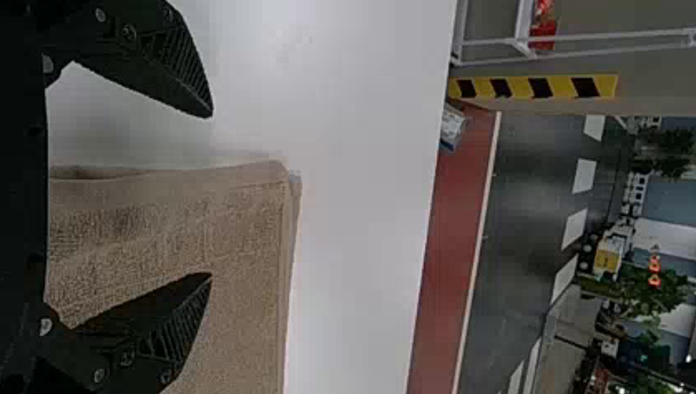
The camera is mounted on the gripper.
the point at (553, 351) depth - 6.591 meters
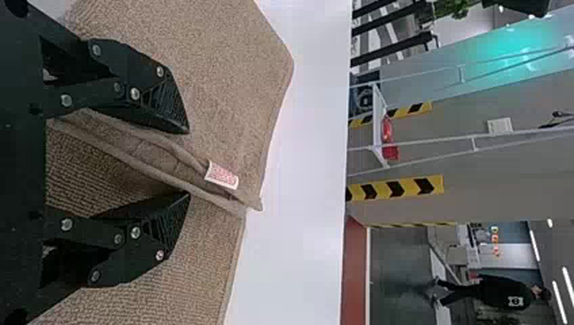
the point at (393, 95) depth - 2.430 meters
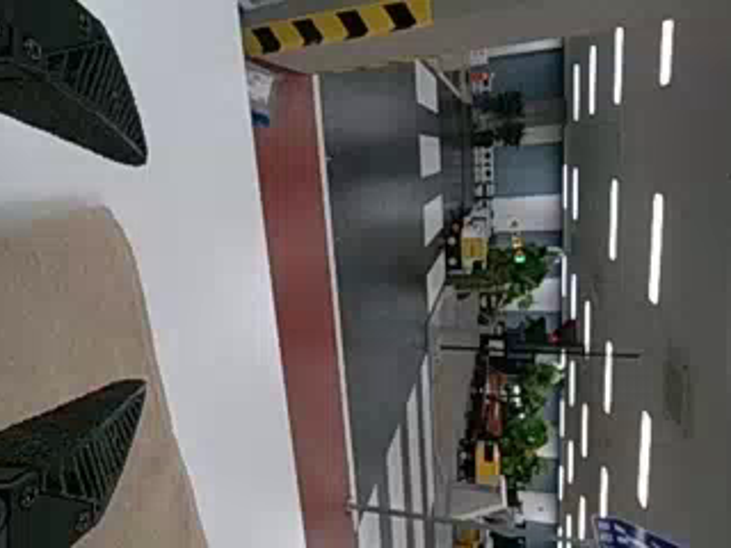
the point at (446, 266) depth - 8.959 meters
